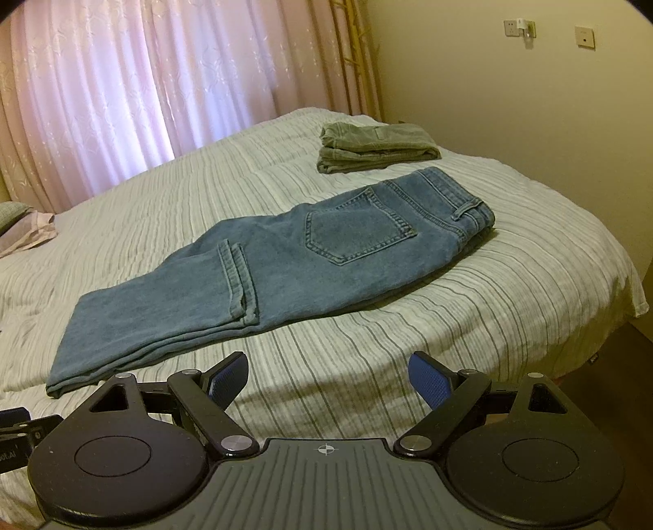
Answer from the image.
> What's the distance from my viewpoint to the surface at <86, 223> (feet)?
2.8 ft
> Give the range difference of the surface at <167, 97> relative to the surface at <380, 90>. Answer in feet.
-2.2 ft
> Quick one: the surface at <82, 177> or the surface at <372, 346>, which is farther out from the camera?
The surface at <82, 177>
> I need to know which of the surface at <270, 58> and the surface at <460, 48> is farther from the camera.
The surface at <270, 58>
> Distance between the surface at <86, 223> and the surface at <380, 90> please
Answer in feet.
7.7 ft
